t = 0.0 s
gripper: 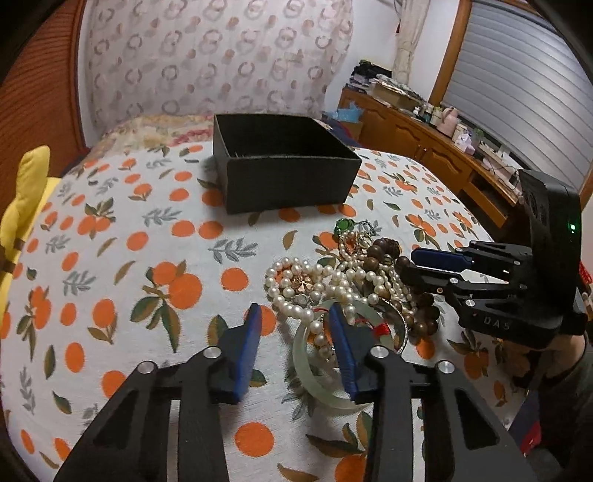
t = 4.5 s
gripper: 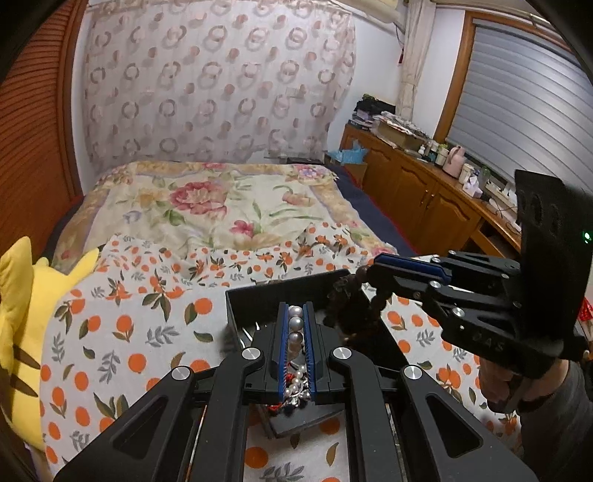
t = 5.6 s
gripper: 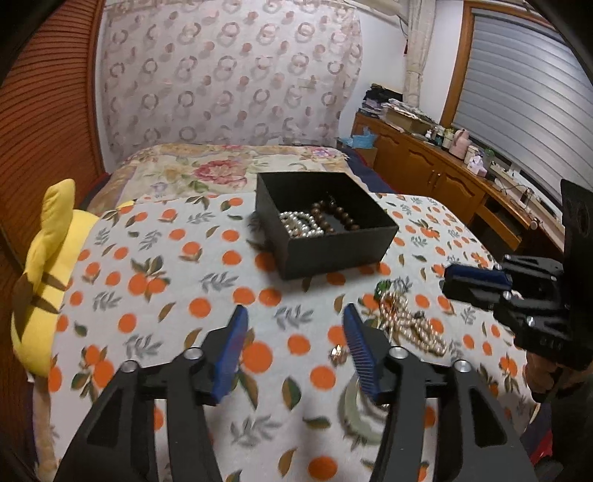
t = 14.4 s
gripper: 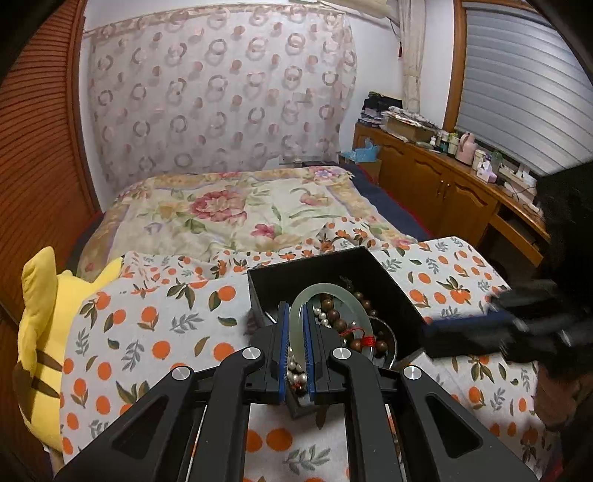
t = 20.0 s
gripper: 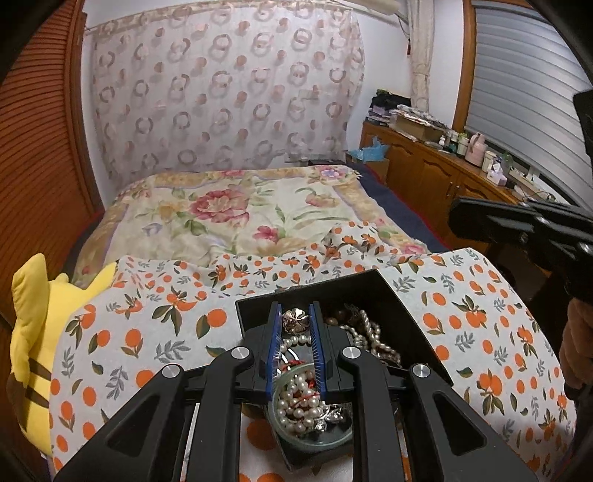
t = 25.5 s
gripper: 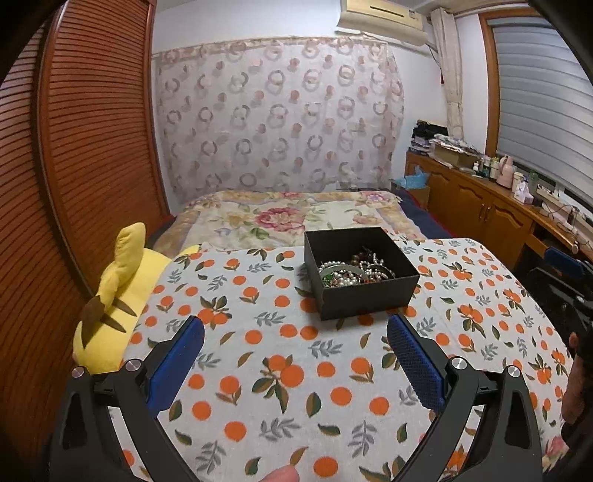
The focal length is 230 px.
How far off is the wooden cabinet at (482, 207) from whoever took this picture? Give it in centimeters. ~115.5 centimeters
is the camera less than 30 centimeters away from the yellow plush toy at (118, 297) no
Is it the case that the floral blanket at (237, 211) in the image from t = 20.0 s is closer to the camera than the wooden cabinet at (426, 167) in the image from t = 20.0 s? yes
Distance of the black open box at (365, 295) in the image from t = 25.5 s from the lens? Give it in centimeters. ~25.6 centimeters
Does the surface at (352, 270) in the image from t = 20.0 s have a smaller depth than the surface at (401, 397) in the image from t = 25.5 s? no
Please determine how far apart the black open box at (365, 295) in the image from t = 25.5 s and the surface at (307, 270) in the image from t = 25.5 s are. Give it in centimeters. ~10.8 centimeters
